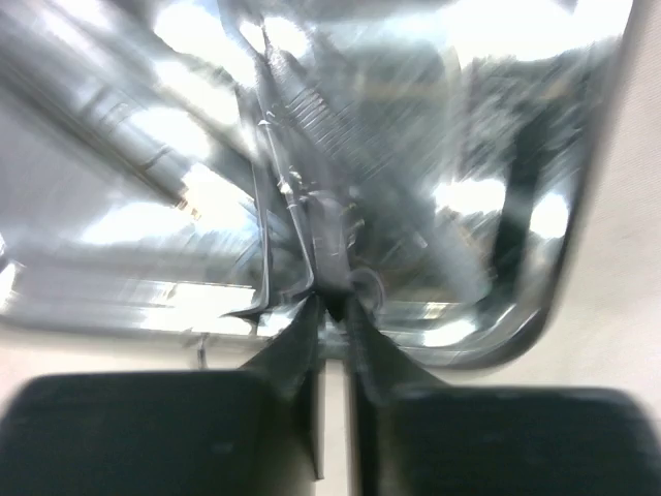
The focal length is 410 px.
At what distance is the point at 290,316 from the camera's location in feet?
0.504

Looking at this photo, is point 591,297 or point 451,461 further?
point 591,297

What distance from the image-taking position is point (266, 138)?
128 mm

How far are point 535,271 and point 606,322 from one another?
0.125 ft

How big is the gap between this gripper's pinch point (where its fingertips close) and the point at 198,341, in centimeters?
6.2

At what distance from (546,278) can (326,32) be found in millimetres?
106

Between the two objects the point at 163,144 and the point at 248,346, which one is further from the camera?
the point at 248,346

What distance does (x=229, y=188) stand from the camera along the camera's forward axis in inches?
5.45

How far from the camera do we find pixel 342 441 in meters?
0.191

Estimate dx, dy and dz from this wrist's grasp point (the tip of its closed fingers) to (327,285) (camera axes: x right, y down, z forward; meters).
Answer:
(-0.002, -0.007, -0.009)

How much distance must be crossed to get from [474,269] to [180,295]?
111 mm

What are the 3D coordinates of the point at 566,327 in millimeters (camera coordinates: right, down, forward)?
(85, 27, 150)

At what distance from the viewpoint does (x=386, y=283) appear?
0.144 meters

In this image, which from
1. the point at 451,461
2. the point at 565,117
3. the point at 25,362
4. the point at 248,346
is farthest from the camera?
the point at 25,362

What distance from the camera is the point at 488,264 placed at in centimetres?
13.8

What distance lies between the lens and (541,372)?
0.161 metres

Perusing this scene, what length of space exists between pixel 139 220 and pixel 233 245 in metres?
0.036

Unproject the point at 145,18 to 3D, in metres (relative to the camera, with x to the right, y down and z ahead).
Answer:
(-0.057, -0.070, 0.119)

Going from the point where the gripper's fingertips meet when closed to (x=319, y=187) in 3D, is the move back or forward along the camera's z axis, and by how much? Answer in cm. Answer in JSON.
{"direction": "back", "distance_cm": 1.9}

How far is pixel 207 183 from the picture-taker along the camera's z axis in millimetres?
139

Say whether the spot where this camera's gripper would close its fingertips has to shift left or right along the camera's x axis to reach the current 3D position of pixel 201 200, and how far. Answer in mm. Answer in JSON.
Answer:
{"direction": "left", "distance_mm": 46}

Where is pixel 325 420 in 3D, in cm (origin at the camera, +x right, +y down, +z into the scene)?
(-0.6, 7.6, 18.6)

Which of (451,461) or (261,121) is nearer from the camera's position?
(451,461)

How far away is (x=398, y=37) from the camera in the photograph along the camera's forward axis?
11.4cm

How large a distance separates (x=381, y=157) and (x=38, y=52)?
0.371 feet

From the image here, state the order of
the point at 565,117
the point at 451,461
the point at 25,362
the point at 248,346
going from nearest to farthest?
the point at 451,461 → the point at 565,117 → the point at 248,346 → the point at 25,362

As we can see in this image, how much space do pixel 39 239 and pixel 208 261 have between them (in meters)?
0.068
